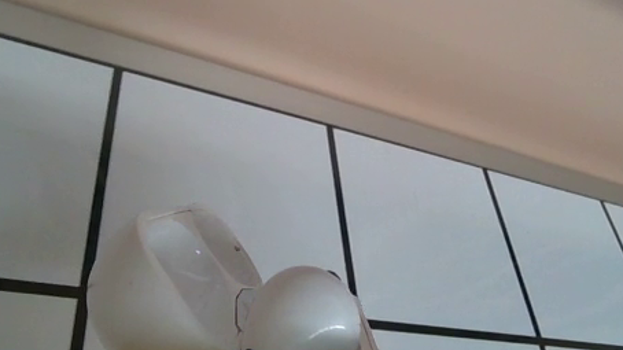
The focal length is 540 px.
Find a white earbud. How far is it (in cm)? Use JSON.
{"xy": [302, 335], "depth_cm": 6.6}
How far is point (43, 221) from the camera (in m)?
0.175
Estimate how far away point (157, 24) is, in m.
0.246
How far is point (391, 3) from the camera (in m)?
0.256
